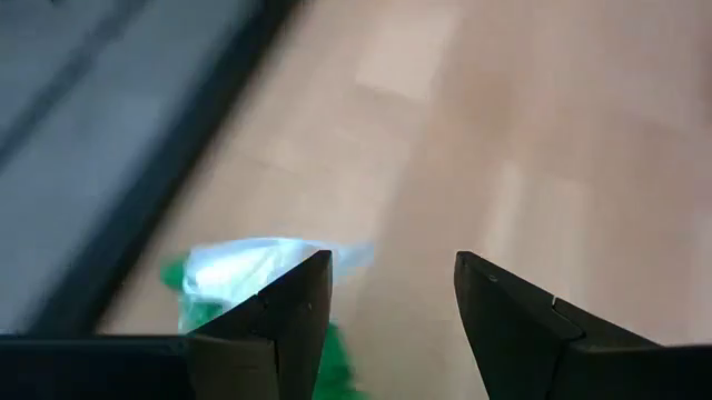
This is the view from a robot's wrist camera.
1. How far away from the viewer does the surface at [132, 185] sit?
18.9 centimetres
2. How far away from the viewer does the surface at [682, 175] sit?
18.3 centimetres
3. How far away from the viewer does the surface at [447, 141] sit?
19.5 centimetres
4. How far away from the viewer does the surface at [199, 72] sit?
21.8 centimetres
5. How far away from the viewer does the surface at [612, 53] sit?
21.7 centimetres
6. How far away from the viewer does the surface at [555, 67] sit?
21.4 centimetres
